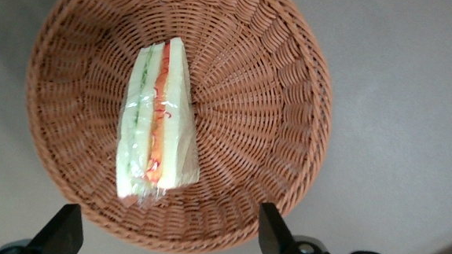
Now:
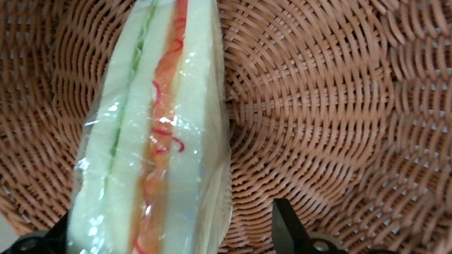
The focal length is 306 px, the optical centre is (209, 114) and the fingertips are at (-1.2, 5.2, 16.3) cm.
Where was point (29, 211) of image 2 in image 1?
[70, 179]
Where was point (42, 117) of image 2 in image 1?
[77, 120]
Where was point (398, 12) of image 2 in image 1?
[277, 52]
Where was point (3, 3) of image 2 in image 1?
[64, 51]
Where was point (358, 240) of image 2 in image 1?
[275, 183]
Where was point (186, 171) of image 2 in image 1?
[172, 126]
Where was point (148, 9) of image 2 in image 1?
[148, 53]
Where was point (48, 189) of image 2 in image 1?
[81, 166]
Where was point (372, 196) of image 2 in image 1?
[281, 156]
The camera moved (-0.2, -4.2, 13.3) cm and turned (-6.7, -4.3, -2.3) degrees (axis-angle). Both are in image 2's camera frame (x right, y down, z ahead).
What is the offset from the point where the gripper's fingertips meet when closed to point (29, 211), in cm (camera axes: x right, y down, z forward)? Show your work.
Same point in image 1: (70, 179)
Lens distortion: small
Corrected for the turn = (70, 179) rotated by (6.7, 4.3, 2.3) degrees = (97, 136)
Parallax in y = 136 - 211 = -75 px
Pixels from centre = 136 - 114 = 22 px
Depth = (focal length · move down - pixels from centre · move ahead) / parallax = (306 · (-4.2) - 22 · 13.3) / (-75) = (-1285.2 - 292.6) / (-75) = -1577.8 / (-75) = 21.0 cm
Right of the camera = (x - centre x) · depth / focal length = (29 - 209) · 21.0 / 306 = -12.4 cm
Down from the camera = (y - centre y) · depth / focal length = (211 - 114) · 21.0 / 306 = 6.7 cm
From the fingertips = (right, down, depth) - fingertips = (-12.4, 6.7, 21.0) - (-1.2, 5.2, 16.3) = (-11.2, 1.5, 4.7) cm
Between the fingers? no
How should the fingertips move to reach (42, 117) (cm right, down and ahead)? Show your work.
Same point in image 1: (77, 120)
Lens distortion: small
Corrected for the turn = (77, 120) rotated by (6.7, 4.3, 2.3) degrees = (103, 80)
Parallax in x = 103 - 42 = 61 px
Pixels from centre = 103 - 209 = -106 px
Depth = (focal length · move right - pixels from centre · move ahead) / parallax = (306 · (-0.2) - (-106) · 13.3) / 61 = (-61.2 - (-1409.8)) / 61 = 1348.6 / 61 = 22.1 cm
Right of the camera = (x - centre x) · depth / focal length = (42 - 209) · 22.1 / 306 = -12.1 cm
Down from the camera = (y - centre y) · depth / focal length = (117 - 114) · 22.1 / 306 = 0.2 cm
From the fingertips = (right, down, depth) - fingertips = (-12.1, 0.2, 22.1) - (-1.2, 5.2, 16.3) = (-10.9, -5.0, 5.8) cm
Between the fingers? no
